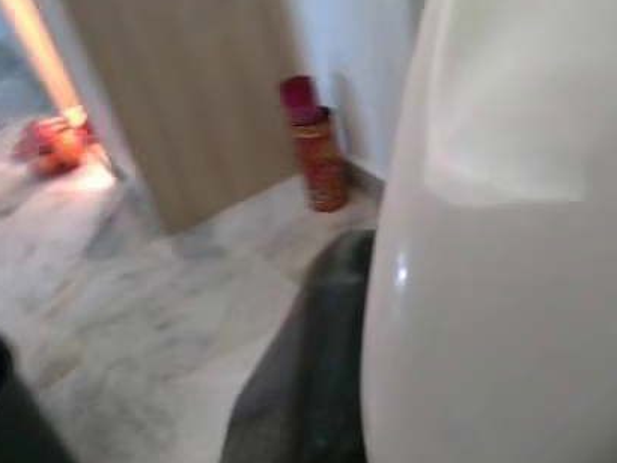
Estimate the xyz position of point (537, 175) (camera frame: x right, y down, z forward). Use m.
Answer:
(0.022, -0.005, 0.056)

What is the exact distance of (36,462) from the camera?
897 millimetres

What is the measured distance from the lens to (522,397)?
0.058 metres

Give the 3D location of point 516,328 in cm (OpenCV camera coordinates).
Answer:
(2.1, 1.0, 5.8)

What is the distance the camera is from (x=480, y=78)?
61 millimetres

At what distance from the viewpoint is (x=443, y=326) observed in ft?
0.203

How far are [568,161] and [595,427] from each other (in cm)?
2.6

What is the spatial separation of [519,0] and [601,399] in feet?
0.130

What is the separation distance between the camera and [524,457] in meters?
0.059

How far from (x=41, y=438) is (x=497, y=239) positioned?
98.3 cm

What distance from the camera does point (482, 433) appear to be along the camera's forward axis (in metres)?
0.061

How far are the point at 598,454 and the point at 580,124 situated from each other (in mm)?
33

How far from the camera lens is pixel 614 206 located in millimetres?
53

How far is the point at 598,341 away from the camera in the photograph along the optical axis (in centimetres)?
5.5

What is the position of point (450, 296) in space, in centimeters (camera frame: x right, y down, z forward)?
(1.5, 0.7, 6.1)

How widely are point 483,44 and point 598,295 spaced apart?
0.028 metres

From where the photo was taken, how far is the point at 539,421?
58 millimetres

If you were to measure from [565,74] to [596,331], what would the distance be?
2.4 centimetres
